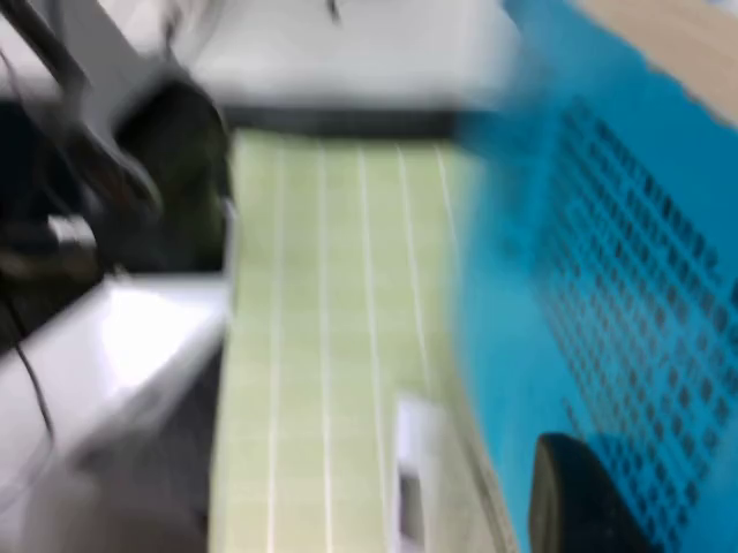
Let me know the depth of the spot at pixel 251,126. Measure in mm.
719 millimetres
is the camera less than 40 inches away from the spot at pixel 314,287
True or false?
true
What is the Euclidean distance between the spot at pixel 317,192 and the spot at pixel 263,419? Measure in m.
0.239 metres
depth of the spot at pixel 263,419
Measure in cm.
52.7 centimetres
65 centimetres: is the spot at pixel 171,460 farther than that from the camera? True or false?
false
